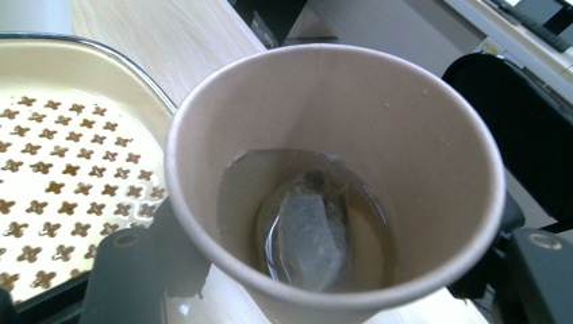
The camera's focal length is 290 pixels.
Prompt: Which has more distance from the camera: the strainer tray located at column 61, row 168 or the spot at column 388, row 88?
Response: the strainer tray located at column 61, row 168

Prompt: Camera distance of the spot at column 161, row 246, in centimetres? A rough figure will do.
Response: 7 cm

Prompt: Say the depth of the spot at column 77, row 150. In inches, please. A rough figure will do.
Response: 6 in

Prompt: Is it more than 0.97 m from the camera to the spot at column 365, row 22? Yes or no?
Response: yes

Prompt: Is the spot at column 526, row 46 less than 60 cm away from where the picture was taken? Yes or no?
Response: no

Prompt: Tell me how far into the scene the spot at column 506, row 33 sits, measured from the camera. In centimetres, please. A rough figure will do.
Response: 110 cm

